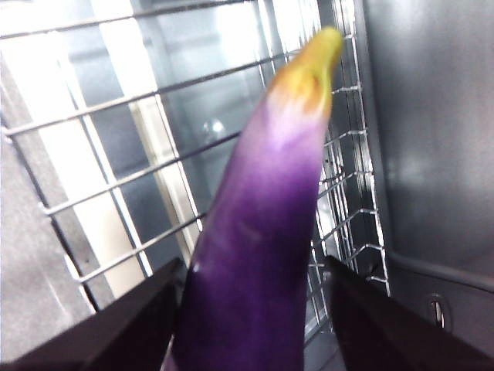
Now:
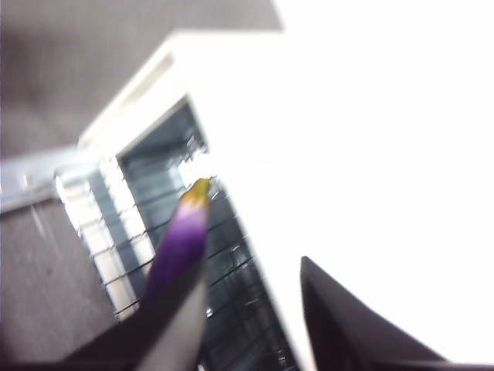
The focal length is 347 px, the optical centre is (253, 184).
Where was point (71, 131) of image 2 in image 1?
out of view
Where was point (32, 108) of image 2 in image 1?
out of view
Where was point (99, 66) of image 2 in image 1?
out of view
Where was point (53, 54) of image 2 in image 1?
out of view
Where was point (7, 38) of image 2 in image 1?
out of view
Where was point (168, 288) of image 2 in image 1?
on the gripper
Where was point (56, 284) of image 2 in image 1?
out of view
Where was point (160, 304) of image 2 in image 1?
on the gripper
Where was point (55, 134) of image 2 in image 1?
out of view
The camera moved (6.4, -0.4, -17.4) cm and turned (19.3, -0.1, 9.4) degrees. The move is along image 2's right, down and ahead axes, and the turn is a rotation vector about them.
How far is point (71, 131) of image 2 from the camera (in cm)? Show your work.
Match in image 1: out of view, so can't triangulate
Estimated depth ≈ 34.3 cm
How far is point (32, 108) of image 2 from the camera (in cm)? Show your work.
Match in image 1: out of view, so can't triangulate
Estimated depth ≈ 32.3 cm
